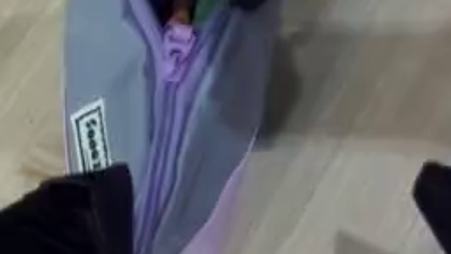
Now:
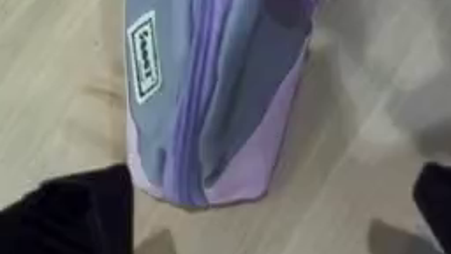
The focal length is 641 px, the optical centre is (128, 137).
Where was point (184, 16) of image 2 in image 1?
[134, 114]
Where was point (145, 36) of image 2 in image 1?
[92, 125]
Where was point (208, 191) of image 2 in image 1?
out of view
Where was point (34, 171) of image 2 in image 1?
out of view
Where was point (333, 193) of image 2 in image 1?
out of view
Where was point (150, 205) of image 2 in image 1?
out of view
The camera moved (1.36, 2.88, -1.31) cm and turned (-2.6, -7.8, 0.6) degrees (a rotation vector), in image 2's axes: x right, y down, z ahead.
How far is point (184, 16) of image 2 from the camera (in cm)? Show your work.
Same point in image 1: (134, 114)
Lens distortion: small
Without the rotation = (134, 114) rotated by (2.6, 7.8, -0.6) degrees = (222, 84)
Parallax in y = 84 - 16 = 68 px
Pixels from centre = 84 - 137 = -53 px
Depth = (focal length * move down - pixels from centre * move ahead) / parallax = (641 * 2.88 - (-53) * (-1.31)) / 68 = (1846.08 - 69.43) / 68 = 1776.65 / 68 = 26.1 cm
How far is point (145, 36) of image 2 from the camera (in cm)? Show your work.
Same point in image 1: (92, 125)
Lens distortion: small
Without the rotation = (92, 125) rotated by (2.6, 7.8, -0.6) degrees = (179, 96)
Parallax in y = 96 - 36 = 60 px
Pixels from centre = 96 - 137 = -41 px
Depth = (focal length * move down - pixels from centre * move ahead) / parallax = (641 * 2.88 - (-41) * (-1.31)) / 60 = (1846.08 - 53.71) / 60 = 1792.37 / 60 = 29.9 cm
